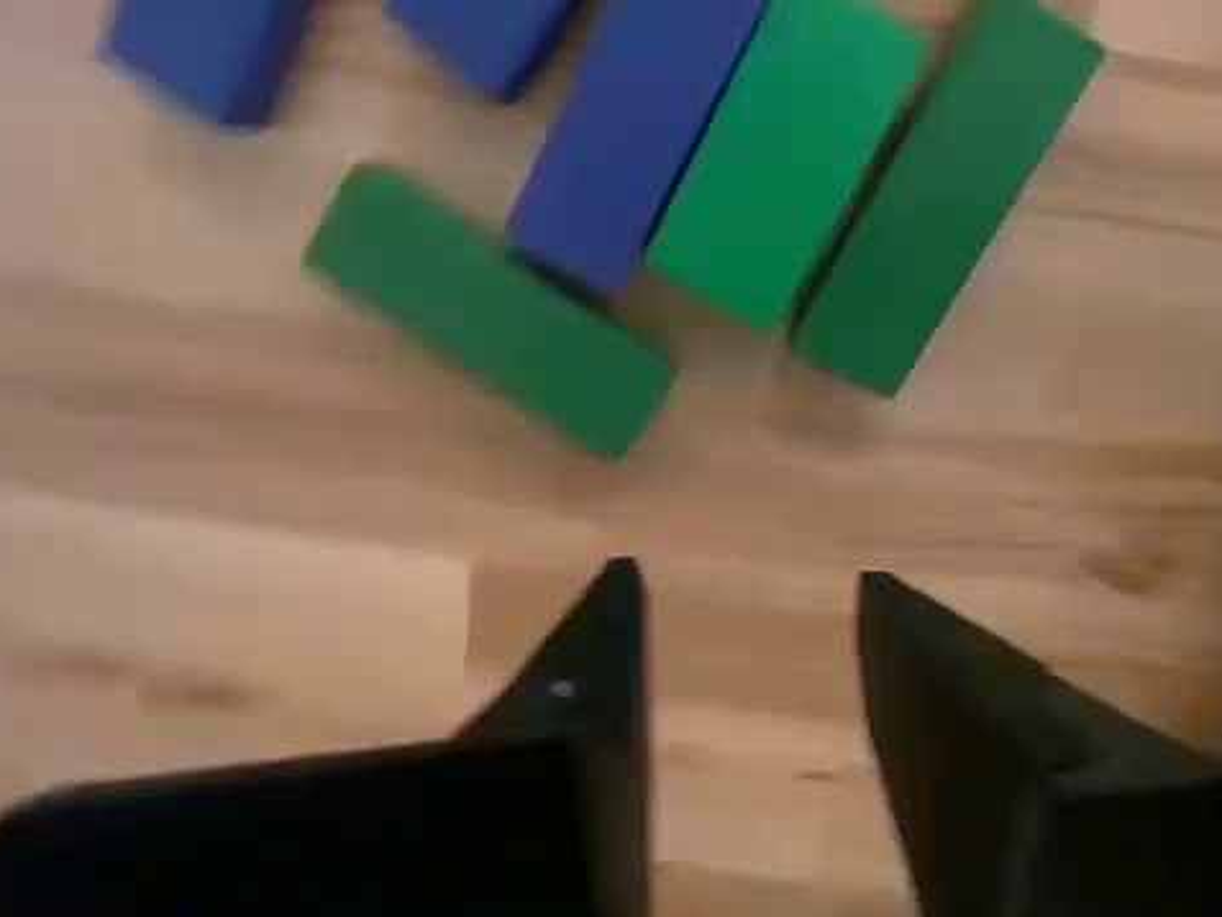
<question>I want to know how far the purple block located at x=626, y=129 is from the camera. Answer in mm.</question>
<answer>155 mm</answer>
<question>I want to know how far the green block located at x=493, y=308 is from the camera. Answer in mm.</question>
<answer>168 mm</answer>
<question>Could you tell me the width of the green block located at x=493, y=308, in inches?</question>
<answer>1.0 in</answer>
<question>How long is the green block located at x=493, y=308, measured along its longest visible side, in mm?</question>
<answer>75 mm</answer>
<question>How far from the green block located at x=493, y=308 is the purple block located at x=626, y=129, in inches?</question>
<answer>1.7 in</answer>
